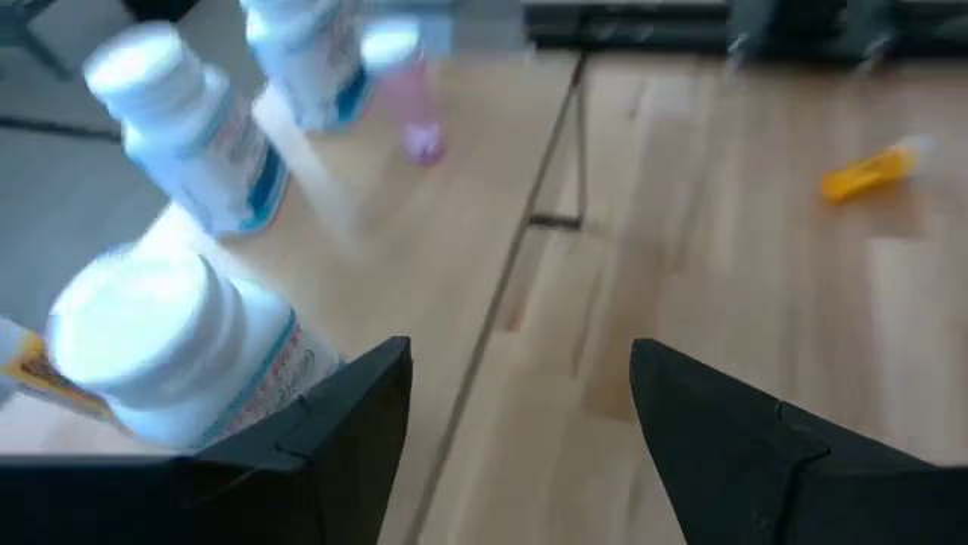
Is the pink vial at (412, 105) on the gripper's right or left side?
Left.
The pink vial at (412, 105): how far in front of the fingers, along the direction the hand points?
~14.6 centimeters.
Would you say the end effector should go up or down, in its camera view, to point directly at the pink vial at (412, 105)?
Up.
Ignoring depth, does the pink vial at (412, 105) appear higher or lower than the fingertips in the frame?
Higher.
